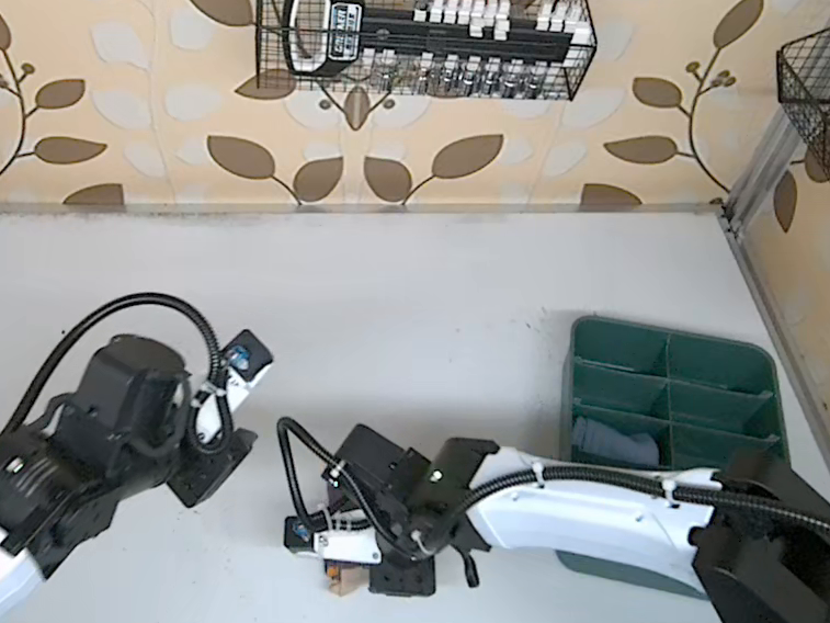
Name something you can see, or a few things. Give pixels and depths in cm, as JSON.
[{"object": "black socket set holder", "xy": [444, 41], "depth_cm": 84.3}]
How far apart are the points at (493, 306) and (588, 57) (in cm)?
37.4
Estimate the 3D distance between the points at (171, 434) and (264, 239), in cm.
62.2
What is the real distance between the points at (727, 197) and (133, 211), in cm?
91.5
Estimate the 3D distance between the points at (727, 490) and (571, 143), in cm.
76.5
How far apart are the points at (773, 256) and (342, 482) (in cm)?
86.8
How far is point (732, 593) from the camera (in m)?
0.444
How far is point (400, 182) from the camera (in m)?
1.232
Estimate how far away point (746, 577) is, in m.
0.449
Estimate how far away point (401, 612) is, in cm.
78.2
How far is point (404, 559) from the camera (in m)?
0.734
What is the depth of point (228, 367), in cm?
62.8
